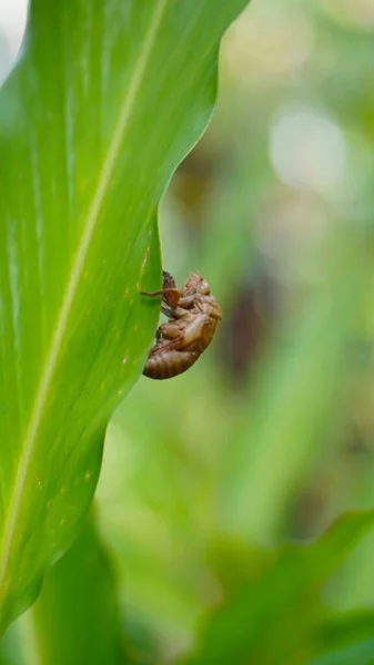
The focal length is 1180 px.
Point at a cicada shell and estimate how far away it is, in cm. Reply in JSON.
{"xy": [182, 326], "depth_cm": 28.2}
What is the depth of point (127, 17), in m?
0.221
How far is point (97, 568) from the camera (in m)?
0.294
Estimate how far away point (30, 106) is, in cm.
21.9
